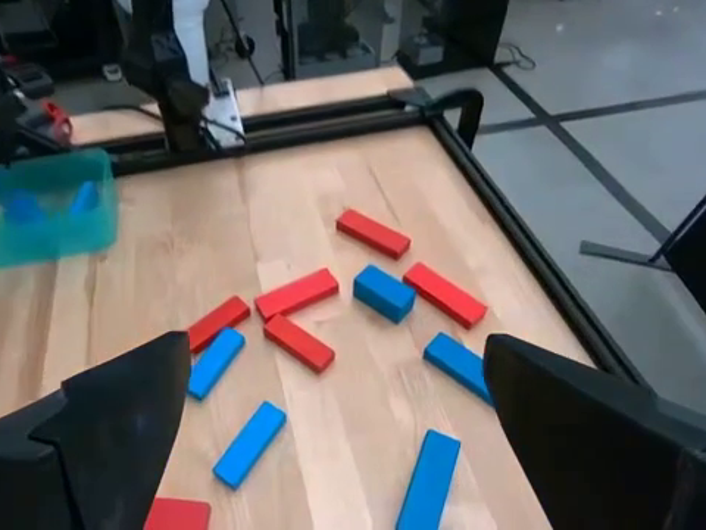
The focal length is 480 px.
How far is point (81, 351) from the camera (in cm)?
49.4
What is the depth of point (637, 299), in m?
1.50
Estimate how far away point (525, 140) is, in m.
2.08
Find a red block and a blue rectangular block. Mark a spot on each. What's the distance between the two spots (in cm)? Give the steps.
Red block: at (444, 295), depth ~ 50.4 cm
Blue rectangular block: at (381, 292), depth ~ 49.2 cm
Difference across the image ~ 7.0 cm
Depth difference = 50.4 - 49.2 = 1.2 cm
Distance = sqrt(difference across the image**2 + depth difference**2) = sqrt(7.0**2 + 1.2**2) = 7.1 cm
